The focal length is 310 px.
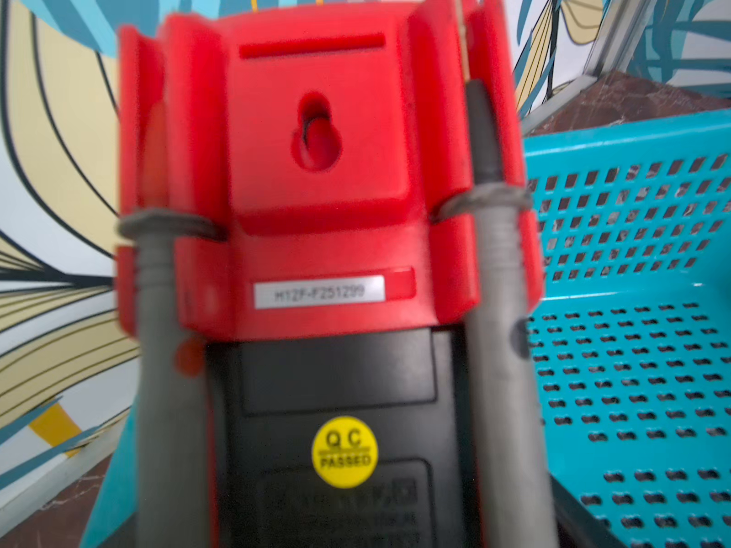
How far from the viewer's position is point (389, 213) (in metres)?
0.057

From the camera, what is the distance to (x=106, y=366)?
0.210m

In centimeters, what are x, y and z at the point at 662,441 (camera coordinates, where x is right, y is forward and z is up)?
(16.3, 17.3, -8.7)

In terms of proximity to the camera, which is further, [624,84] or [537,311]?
[624,84]

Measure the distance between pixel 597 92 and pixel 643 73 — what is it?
119mm

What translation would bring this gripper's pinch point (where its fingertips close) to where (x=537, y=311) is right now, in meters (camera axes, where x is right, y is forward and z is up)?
(0.126, 0.128, 0.025)

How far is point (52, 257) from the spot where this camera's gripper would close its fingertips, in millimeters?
186

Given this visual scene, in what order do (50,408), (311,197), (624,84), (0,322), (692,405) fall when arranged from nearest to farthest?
(311,197) < (0,322) < (692,405) < (50,408) < (624,84)

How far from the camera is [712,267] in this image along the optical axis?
0.211 metres

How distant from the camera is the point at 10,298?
156 millimetres

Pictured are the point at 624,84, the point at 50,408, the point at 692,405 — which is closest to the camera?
the point at 692,405

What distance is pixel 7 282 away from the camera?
15.2cm

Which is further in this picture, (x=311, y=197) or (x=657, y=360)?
(x=657, y=360)

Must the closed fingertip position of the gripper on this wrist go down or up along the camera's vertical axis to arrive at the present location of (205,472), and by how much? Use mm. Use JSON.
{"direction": "up", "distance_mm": 18}

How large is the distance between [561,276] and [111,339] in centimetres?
31.1

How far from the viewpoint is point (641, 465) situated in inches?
6.64

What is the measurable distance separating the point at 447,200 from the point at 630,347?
22.3 centimetres

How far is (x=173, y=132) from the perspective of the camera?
0.053 meters

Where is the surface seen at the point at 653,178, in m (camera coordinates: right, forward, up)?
(0.158, 0.172, 0.049)

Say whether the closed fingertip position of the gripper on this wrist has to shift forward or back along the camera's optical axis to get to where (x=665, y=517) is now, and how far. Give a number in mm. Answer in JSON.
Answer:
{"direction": "forward", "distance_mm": 62}

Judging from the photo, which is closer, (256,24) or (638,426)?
(256,24)

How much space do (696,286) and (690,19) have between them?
0.344 m

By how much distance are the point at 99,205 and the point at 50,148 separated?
0.101 ft

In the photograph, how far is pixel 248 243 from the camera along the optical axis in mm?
59

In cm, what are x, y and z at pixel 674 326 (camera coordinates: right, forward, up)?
(20.4, 20.8, -3.2)

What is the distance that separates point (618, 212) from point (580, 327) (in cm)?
7.6

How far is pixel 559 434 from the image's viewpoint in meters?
0.181
